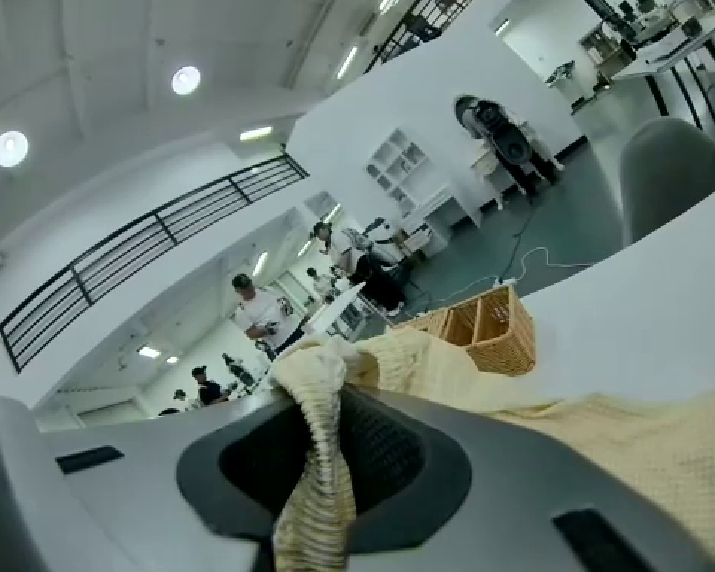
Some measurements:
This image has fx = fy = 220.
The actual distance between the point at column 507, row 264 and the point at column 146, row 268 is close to fourteen feet.
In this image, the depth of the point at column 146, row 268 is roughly eight feet.
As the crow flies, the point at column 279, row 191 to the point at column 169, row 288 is nine feet.
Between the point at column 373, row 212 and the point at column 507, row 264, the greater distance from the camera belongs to the point at column 373, row 212.
